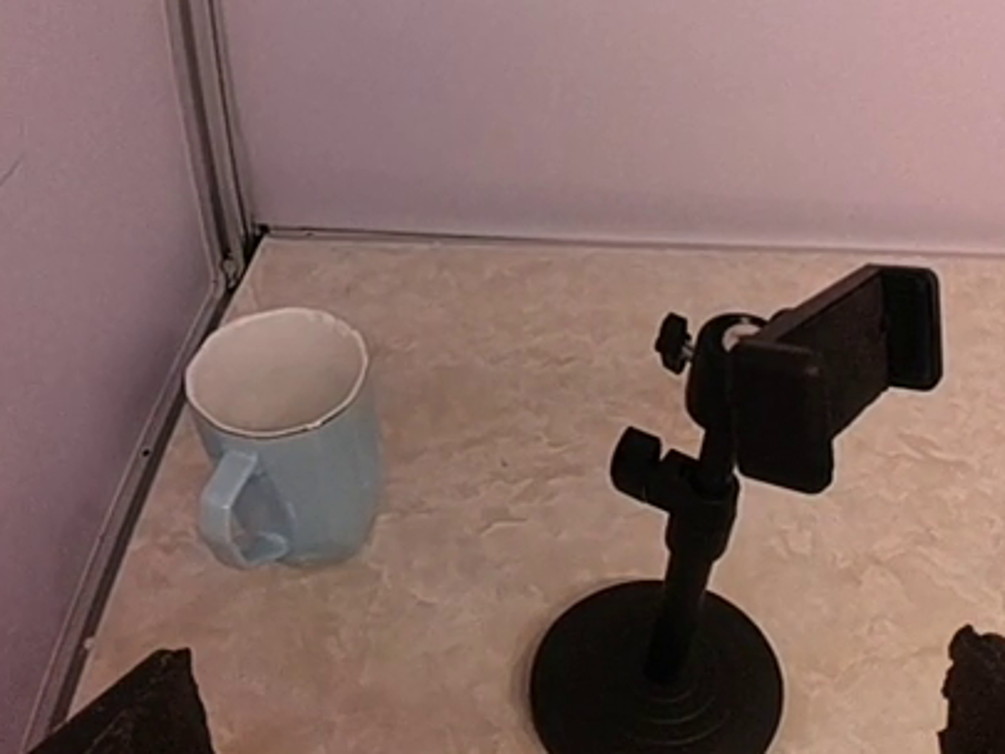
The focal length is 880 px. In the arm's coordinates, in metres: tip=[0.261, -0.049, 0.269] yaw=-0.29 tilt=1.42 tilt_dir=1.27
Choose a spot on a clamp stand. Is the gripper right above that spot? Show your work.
Clamp stand: pixel (653, 678)
Going straight down, the gripper lands: below the image
Gap right in the image ≈ 0.050 m
Gap up in the image ≈ 0.134 m
Image right, in the arm's axes = (cos(yaw), sin(yaw)) = (cos(-0.29), sin(-0.29)) = (0.958, -0.286)
Image up, in the arm's axes = (-sin(yaw), cos(yaw)) = (0.286, 0.958)
Move = gap right × image right + gap up × image up = 0.050 × (0.958, -0.286) + 0.134 × (0.286, 0.958) = (0.086, 0.114) m
Target = tip + move = (0.261, -0.049) + (0.086, 0.114) = (0.347, 0.065) m
Distance to move = √(0.086² + 0.114²) = 0.143 m
Lined up (within 0.02 m)? 0.143 ≥ 0.02, so no
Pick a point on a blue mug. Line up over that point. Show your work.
Blue mug: pixel (279, 380)
Going straight down, the gripper lands: below the image
Gap right in the image ≈ -0.126 m
Gap up in the image ≈ 0.250 m
Image right, in the arm's axes = (cos(yaw), sin(yaw)) = (cos(-0.29), sin(-0.29)) = (0.958, -0.286)
Image up, in the arm's axes = (-sin(yaw), cos(yaw)) = (0.286, 0.958)
Move = gap right × image right + gap up × image up = -0.126 × (0.958, -0.286) + 0.250 × (0.286, 0.958) = (-0.049, 0.276) m
Target = tip + move = (0.261, -0.049) + (-0.049, 0.276) = (0.212, 0.227) m
Distance to move = √((-0.049)² + 0.276²) = 0.280 m
Lined up to begin with (within 0.02 m)? 0.280 ≥ 0.02, so no
